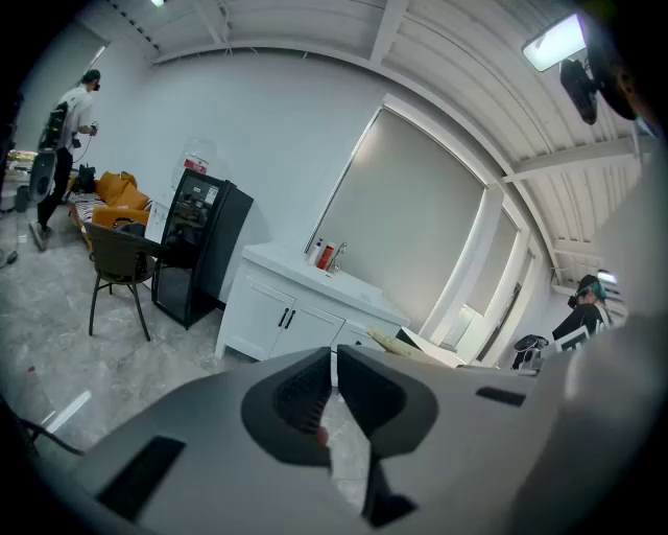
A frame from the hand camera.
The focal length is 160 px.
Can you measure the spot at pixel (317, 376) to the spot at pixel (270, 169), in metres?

1.4 m

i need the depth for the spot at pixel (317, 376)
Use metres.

0.1 m

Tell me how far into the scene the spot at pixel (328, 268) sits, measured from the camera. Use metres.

1.2 m

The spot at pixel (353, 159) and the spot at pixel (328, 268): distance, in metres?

1.0 m

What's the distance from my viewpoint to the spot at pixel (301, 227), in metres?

1.2 m

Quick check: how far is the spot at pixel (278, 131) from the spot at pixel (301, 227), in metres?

0.9 m

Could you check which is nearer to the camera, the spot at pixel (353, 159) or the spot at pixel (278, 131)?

the spot at pixel (278, 131)

